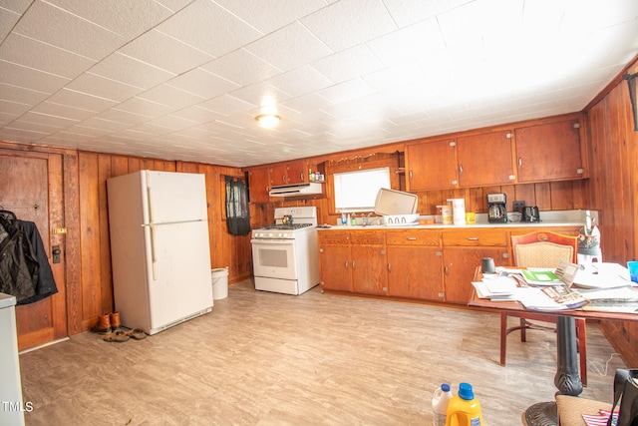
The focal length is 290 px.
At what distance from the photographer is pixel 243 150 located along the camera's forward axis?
3938 millimetres

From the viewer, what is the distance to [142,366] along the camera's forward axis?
2.48 m

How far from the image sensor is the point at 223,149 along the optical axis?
3816 millimetres

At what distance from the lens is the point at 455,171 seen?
3.59 meters

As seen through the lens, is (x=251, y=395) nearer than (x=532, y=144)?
Yes

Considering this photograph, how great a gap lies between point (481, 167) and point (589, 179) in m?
1.00

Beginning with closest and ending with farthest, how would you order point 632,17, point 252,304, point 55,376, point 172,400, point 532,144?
point 632,17, point 172,400, point 55,376, point 532,144, point 252,304

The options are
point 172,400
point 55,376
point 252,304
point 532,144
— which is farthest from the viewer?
point 252,304

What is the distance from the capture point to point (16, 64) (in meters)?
1.52

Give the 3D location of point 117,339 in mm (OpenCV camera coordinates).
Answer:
(-2100, 1317, 2996)

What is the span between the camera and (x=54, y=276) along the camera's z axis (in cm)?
314

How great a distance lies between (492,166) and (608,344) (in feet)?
6.43

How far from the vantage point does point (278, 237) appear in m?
4.29

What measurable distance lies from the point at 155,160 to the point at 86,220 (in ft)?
3.89

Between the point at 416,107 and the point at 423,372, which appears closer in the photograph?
the point at 423,372

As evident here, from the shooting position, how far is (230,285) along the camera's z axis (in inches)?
198

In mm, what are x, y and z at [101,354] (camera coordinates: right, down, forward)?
(-2080, 1352, 2750)

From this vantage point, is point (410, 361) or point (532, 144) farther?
point (532, 144)

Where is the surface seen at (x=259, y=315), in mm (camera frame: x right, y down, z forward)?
(-721, 1248, 3500)

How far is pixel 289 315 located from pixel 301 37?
2.92m

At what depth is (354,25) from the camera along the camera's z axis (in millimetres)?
1375

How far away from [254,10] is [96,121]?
2041 millimetres

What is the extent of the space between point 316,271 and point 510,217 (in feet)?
9.11
